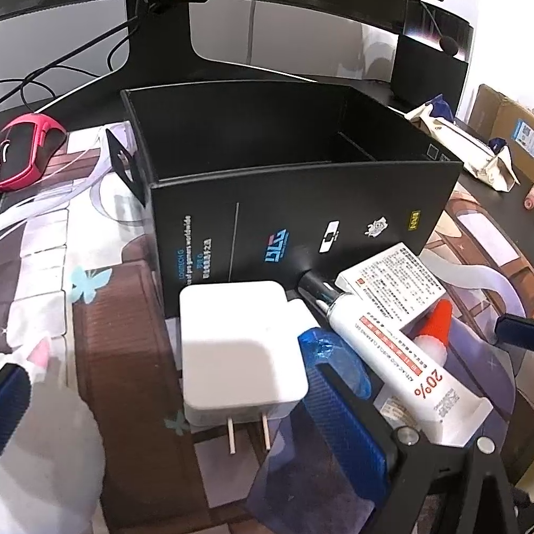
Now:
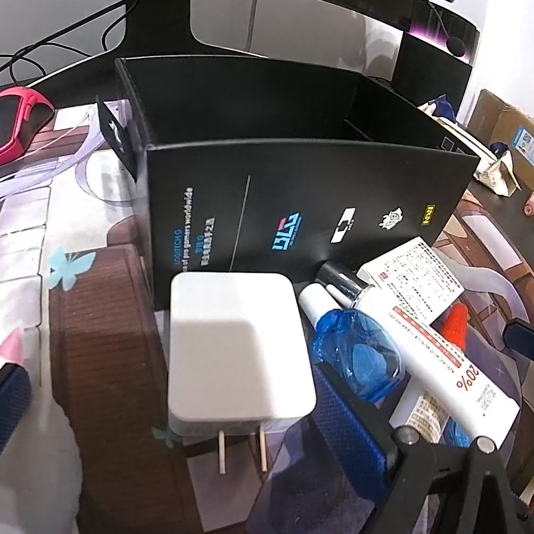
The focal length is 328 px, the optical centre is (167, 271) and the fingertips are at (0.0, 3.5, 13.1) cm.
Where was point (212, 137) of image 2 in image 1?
[206, 170]
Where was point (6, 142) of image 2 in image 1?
[24, 167]
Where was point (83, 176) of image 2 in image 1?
[98, 198]
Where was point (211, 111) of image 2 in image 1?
[209, 136]
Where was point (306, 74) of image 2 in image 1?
[296, 94]
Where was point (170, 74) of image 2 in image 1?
[170, 104]
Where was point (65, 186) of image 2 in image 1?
[81, 208]
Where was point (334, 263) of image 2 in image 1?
[315, 272]
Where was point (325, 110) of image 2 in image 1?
[316, 126]
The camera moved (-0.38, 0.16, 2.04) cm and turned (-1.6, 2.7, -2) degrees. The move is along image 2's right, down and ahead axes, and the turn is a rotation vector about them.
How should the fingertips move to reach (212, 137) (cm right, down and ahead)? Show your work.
In image 1: (206, 170)
Lens distortion: too large to triangulate
Depth by eye ≈ 20.3 cm
Right of the camera ≈ 3.0 cm
Down from the camera ≈ -8.8 cm
From the fingertips = (right, down, depth) - fingertips = (3.0, -8.8, 20.3) - (0.0, 3.5, 13.1) = (3.0, -12.3, 7.2) cm
Is that point where the fingertips would close? no
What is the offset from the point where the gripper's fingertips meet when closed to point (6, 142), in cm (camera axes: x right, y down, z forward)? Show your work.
In image 1: (24, 167)
Lens distortion: too large to triangulate
Depth by eye ≈ 20.1 cm
Right of the camera ≈ -11.5 cm
Down from the camera ≈ -9.2 cm
From the fingertips = (right, down, depth) - fingertips = (-11.5, -9.2, 20.1) - (0.0, 3.5, 13.1) = (-11.5, -12.7, 7.0) cm
Is that point where the fingertips would close? no
